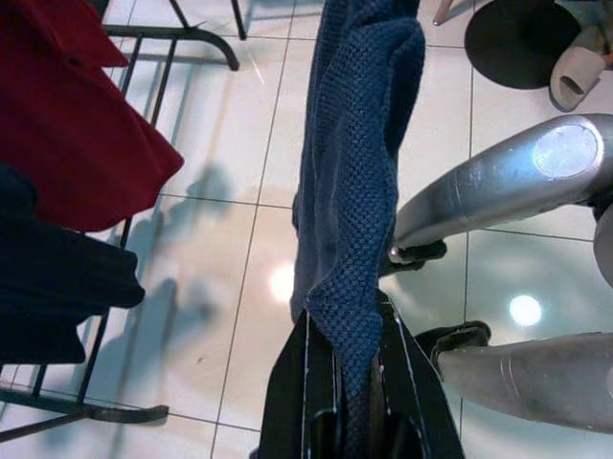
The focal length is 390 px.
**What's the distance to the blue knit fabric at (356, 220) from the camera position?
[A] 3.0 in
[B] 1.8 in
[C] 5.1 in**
[A]

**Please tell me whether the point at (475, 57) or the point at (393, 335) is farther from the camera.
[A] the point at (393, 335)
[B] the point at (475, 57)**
[B]

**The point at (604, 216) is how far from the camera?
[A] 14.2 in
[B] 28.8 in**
[A]

